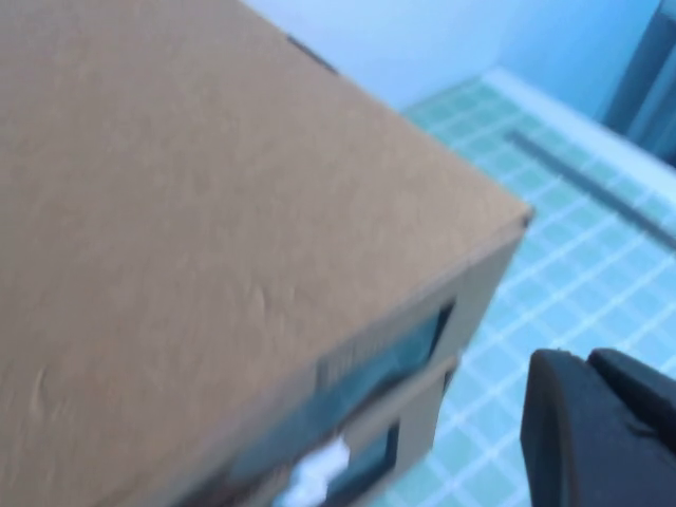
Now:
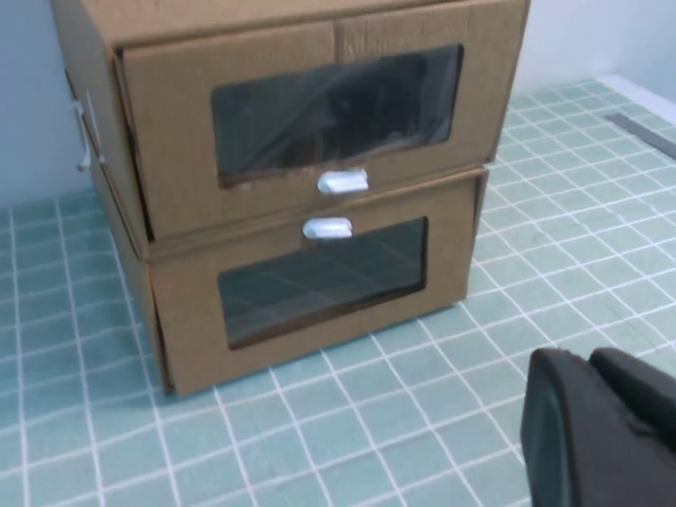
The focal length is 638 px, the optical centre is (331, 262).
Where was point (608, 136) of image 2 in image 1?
[513, 166]
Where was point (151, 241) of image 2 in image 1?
out of view
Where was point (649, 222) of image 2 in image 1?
[576, 286]
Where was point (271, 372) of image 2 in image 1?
out of view
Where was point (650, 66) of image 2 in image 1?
[530, 48]
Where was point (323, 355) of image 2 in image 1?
out of view
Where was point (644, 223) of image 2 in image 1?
[572, 289]
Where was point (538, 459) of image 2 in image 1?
on the gripper
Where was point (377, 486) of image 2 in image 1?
out of view
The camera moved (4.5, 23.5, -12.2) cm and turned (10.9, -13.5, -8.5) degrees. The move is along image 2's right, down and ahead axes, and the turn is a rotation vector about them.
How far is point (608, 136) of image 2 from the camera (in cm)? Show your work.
Same point in image 1: (513, 166)
Lens distortion: small
Without the rotation = (513, 166) rotated by (-10.9, 13.5, 8.5) degrees = (693, 327)
Disparity in y = 327 - 136 = 191 px
Pixels from centre = 327 - 262 = 65 px
Depth = (focal length * move down - pixels from centre * move ahead) / disparity = (638 * 23.5 - 65 * (-12.2)) / 191 = (14993 - (-793)) / 191 = 15786 / 191 = 82.6 cm
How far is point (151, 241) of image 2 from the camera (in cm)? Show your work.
Same point in image 1: out of view, so can't triangulate
Estimated depth ~ 41.2 cm
